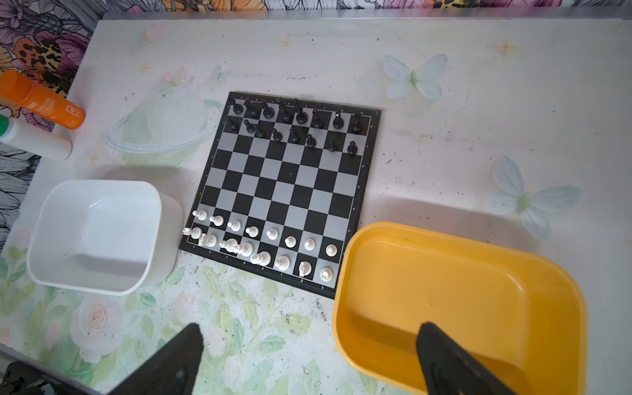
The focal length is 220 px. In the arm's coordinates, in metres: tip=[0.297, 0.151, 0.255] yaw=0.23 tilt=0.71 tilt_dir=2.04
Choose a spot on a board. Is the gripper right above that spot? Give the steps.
Board: pixel (284, 185)
Going straight down, the gripper lands at: (337, 286)
Gap right in the image ≈ -0.086 m
Gap up in the image ≈ 0.141 m
Image right, in the arm's axes = (cos(yaw), sin(yaw)) = (cos(0.23), sin(0.23)) = (0.974, 0.228)
Image up, in the arm's axes = (-sin(yaw), cos(yaw)) = (-0.228, 0.974)
Move = gap right × image right + gap up × image up = -0.086 × (0.974, 0.228) + 0.141 × (-0.228, 0.974) = (-0.116, 0.118) m
Goal = tip + move = (0.297, 0.151) + (-0.116, 0.118) = (0.181, 0.269) m
Length of the move = √((-0.116)² + 0.118²) = 0.165 m
Lined up (within 0.02 m)? 0.165 ≥ 0.02, so no
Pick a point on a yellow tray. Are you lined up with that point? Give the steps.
Yellow tray: pixel (505, 302)
Going straight down, the gripper lands at: (337, 286)
Gap right in the image ≈ 0.213 m
Gap up in the image ≈ -0.021 m
Image right, in the arm's axes = (cos(yaw), sin(yaw)) = (cos(0.23), sin(0.23)) = (0.974, 0.228)
Image up, in the arm's axes = (-sin(yaw), cos(yaw)) = (-0.228, 0.974)
Move = gap right × image right + gap up × image up = 0.213 × (0.974, 0.228) + (-0.021) × (-0.228, 0.974) = (0.212, 0.028) m
Goal = tip + move = (0.297, 0.151) + (0.212, 0.028) = (0.509, 0.179) m
Length of the move = √(0.212² + 0.028²) = 0.214 m
Lined up (within 0.02 m)? 0.214 ≥ 0.02, so no
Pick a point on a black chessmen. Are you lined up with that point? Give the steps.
Black chessmen: pixel (301, 117)
Going straight down, the gripper lands at: (337, 286)
Gap right in the image ≈ -0.056 m
Gap up in the image ≈ 0.249 m
Image right, in the arm's axes = (cos(yaw), sin(yaw)) = (cos(0.23), sin(0.23)) = (0.974, 0.228)
Image up, in the arm's axes = (-sin(yaw), cos(yaw)) = (-0.228, 0.974)
Move = gap right × image right + gap up × image up = -0.056 × (0.974, 0.228) + 0.249 × (-0.228, 0.974) = (-0.111, 0.230) m
Goal = tip + move = (0.297, 0.151) + (-0.111, 0.230) = (0.186, 0.381) m
Length of the move = √((-0.111)² + 0.230²) = 0.255 m
Lined up (within 0.02 m)? 0.255 ≥ 0.02, so no
